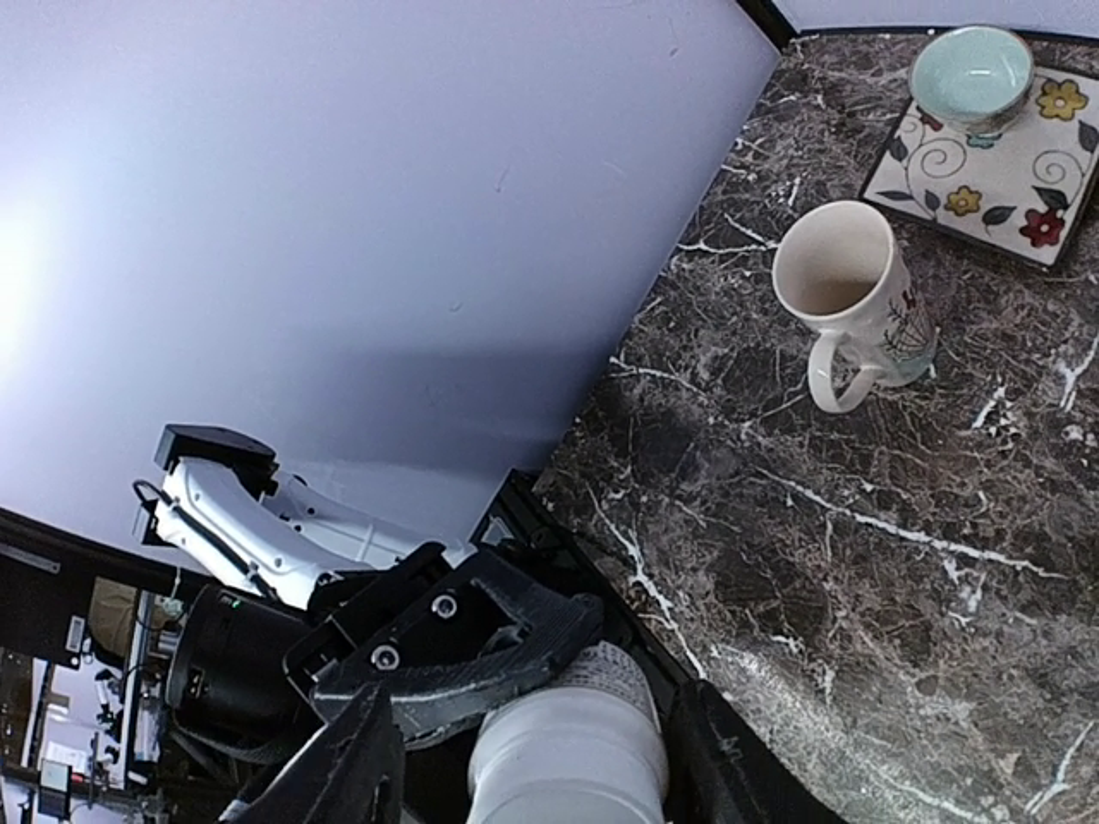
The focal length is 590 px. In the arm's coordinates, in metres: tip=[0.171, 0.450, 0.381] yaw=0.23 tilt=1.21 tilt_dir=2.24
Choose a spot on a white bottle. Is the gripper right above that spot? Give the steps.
White bottle: pixel (574, 754)
Spot straight below the gripper: (535, 711)
Error right in the picture ≈ 0.018 m
Error up in the picture ≈ -0.008 m
Picture right, in the arm's axes = (cos(yaw), sin(yaw)) = (cos(0.23), sin(0.23)) = (0.974, 0.228)
Picture up, in the arm's axes = (-sin(yaw), cos(yaw)) = (-0.228, 0.974)
Move = error right * picture right + error up * picture up = 0.018 * (0.974, 0.228) + (-0.008) * (-0.228, 0.974) = (0.019, -0.004) m
Target = tip + move = (0.171, 0.450) + (0.019, -0.004) = (0.190, 0.446) m
Distance to move = sqrt(0.019^2 + (-0.004)^2) = 0.019 m
Lined up (within 0.02 m)? 0.019 < 0.02, so yes
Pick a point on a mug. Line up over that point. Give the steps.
Mug: pixel (842, 278)
Spot straight below the gripper: (535, 711)
Error right in the picture ≈ 0.025 m
Error up in the picture ≈ 0.279 m
Picture right, in the arm's axes = (cos(yaw), sin(yaw)) = (cos(0.23), sin(0.23)) = (0.974, 0.228)
Picture up, in the arm's axes = (-sin(yaw), cos(yaw)) = (-0.228, 0.974)
Move = error right * picture right + error up * picture up = 0.025 * (0.974, 0.228) + 0.279 * (-0.228, 0.974) = (-0.039, 0.277) m
Target = tip + move = (0.171, 0.450) + (-0.039, 0.277) = (0.132, 0.727) m
Distance to move = sqrt((-0.039)^2 + 0.277^2) = 0.280 m
Lined up already (within 0.02 m)? 0.280 >= 0.02, so no
